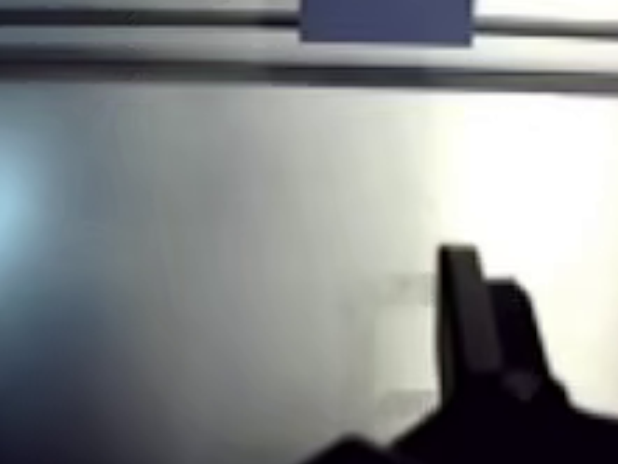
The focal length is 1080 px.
Input: What depth would a depth sensor at the camera report for point <107, 403>, in cm? Number only.
Output: 62.5
Input: Let me know the depth of point <188, 15>. I need it in cm. Number only.
Output: 52.3
Input: Tell me the distance from the camera to point <222, 225>. I need it in cm. Number only.
Output: 56.5
Input: What's the distance from my viewpoint to point <93, 71>, in cm? Number only.
Output: 52.9
Input: Estimate, in the real 3D scene, the distance from point <602, 127> to point <255, 308>. I need it in cm. Number only.
Output: 21.0
Input: How far off is point <255, 308> from whoever took this picture, in cm? Number only.
Output: 59.0
Input: Tell me the distance from the camera to point <602, 127>. I need it in cm. Number only.
Output: 53.2
Input: What's the camera depth reading for point <557, 32>, in cm? Number only.
Output: 52.2
